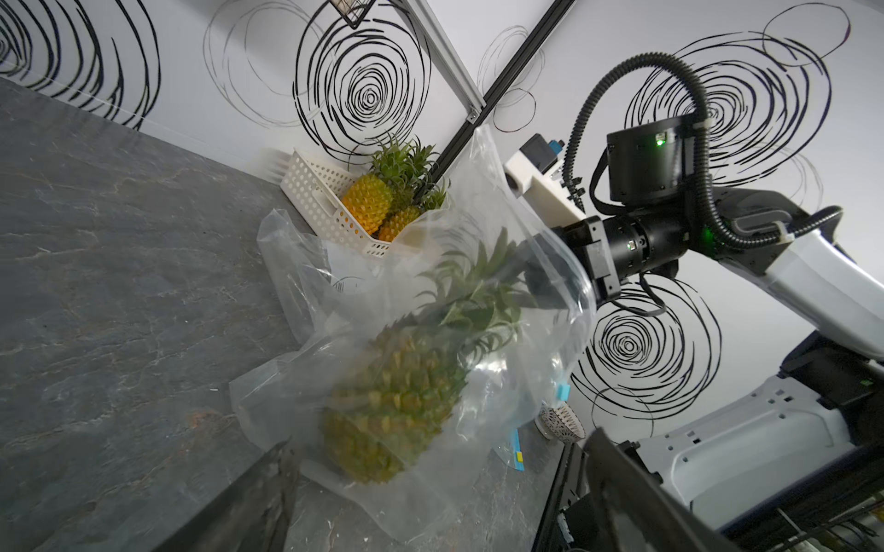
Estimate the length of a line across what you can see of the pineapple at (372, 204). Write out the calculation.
Real size ≈ 9.4 cm
Opposite edges: (351, 187), (386, 216)
Apparent size = √((386 - 351)² + (216 - 187)²) = 45 px
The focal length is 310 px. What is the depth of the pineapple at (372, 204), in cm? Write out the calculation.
Distance = focal length · real size / apparent size = 310 · 9.4 / 45 = 64.8 cm
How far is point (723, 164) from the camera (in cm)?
63.8
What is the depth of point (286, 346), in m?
0.34
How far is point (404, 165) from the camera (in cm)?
67.8
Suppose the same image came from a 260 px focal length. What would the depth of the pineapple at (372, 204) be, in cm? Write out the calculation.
Distance = focal length · real size / apparent size = 260 · 9.4 / 45 = 54.3 cm
